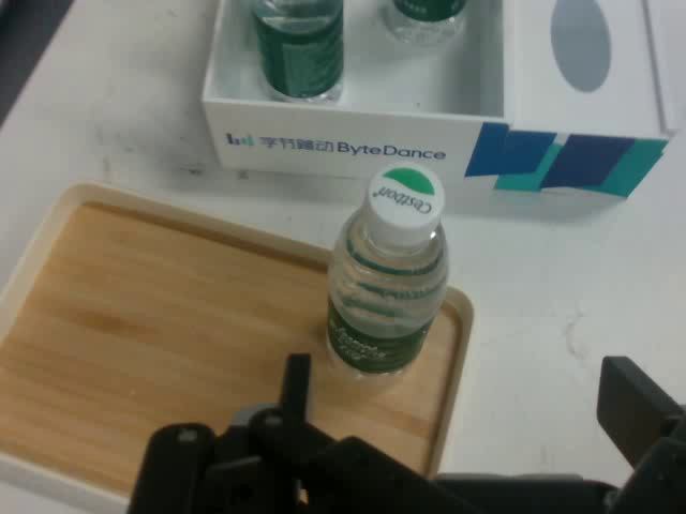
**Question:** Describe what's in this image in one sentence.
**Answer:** A clear plastic bottle with a white cap and green label stands on a wooden tray on a white table, with a ByteDance-branded white box of more bottles behind it and black gripper parts in the foreground.

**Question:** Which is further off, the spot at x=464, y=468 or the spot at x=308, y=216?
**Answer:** I think the spot at x=308, y=216.

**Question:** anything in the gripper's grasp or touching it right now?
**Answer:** No, nothing is gripped.

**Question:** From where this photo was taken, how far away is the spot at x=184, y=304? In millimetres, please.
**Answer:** It's about 436 millimetres away.

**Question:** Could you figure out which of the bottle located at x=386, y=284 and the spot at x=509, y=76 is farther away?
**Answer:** I'd go with the spot at x=509, y=76.

